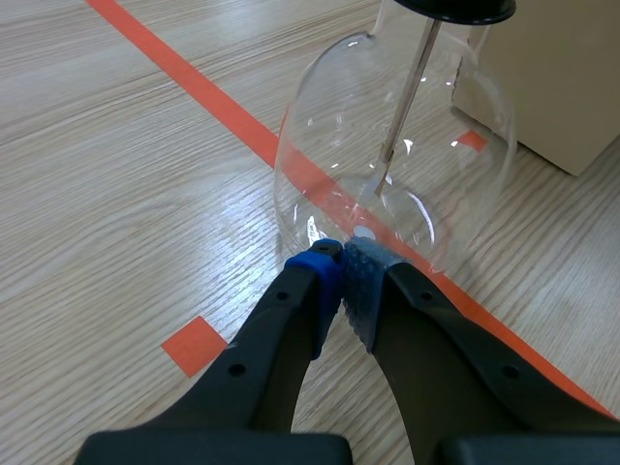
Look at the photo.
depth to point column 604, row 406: 0.157m
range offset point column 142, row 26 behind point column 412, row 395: 0.213m
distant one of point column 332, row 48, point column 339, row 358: point column 339, row 358
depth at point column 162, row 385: 0.149m
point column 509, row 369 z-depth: 0.065m
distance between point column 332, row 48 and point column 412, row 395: 0.114m
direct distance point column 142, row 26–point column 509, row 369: 0.349m
